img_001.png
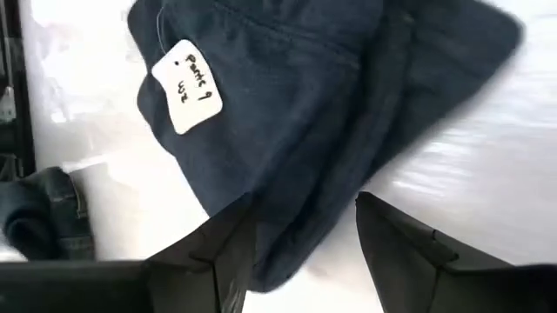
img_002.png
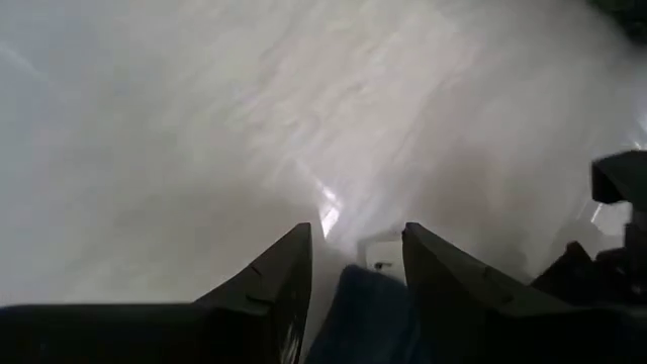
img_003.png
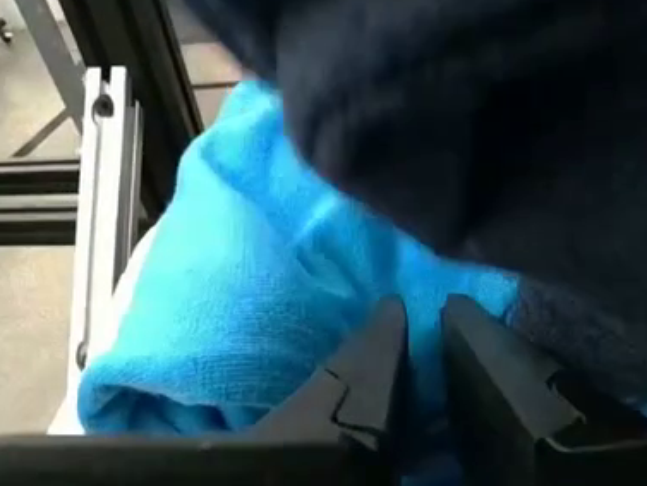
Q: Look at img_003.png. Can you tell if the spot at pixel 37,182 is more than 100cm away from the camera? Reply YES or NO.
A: NO
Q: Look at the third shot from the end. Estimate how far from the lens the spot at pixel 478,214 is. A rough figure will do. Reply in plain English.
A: Roughly 11cm.
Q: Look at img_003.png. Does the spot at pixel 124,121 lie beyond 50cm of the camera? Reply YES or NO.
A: NO
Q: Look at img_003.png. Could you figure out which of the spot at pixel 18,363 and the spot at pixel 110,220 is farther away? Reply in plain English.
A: the spot at pixel 18,363
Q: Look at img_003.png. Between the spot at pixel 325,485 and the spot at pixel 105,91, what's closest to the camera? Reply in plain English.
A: The spot at pixel 325,485 is closer.
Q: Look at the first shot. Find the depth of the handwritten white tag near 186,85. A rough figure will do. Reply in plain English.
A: I'd estimate 17cm.
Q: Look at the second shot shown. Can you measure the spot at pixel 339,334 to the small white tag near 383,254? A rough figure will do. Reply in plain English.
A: ~5cm
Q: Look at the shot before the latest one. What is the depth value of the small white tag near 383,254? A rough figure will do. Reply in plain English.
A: It's about 19cm away.
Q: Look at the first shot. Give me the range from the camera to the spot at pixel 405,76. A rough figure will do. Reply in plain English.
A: Maybe 11cm.
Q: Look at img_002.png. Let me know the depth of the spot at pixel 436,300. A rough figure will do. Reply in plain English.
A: Maybe 8cm.
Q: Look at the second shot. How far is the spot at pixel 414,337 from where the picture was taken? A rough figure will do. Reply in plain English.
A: Around 19cm.
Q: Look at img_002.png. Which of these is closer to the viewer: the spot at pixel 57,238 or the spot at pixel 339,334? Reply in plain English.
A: The spot at pixel 57,238 is closest.
